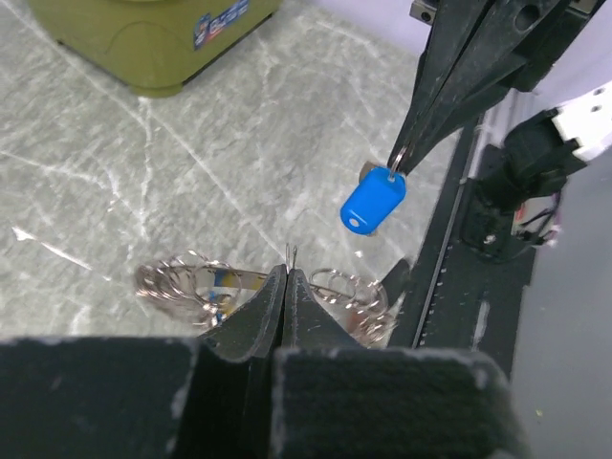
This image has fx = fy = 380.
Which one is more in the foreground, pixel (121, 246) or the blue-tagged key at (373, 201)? the blue-tagged key at (373, 201)
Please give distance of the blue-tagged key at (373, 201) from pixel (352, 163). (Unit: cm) 36.3 cm
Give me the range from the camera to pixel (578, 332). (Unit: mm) 487 mm
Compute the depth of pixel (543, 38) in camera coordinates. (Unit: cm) 16.3 cm
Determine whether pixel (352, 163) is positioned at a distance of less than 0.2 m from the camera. no
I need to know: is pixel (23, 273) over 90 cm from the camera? no
